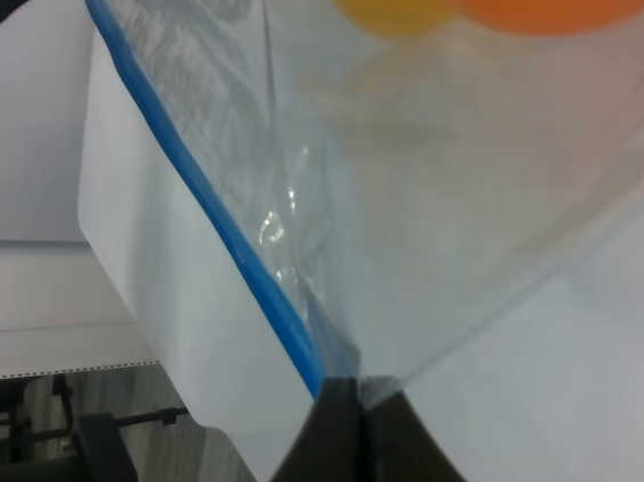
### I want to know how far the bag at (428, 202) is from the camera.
27.2 cm.

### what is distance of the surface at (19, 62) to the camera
69.5 cm.

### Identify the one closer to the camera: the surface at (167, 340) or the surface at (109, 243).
The surface at (167, 340).

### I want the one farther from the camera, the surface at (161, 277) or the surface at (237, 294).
The surface at (161, 277).

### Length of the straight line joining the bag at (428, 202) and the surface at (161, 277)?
29.6 cm.

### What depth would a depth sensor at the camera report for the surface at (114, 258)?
62.5 cm.

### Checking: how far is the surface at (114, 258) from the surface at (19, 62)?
23.3 cm.

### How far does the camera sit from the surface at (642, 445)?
18.5 cm.

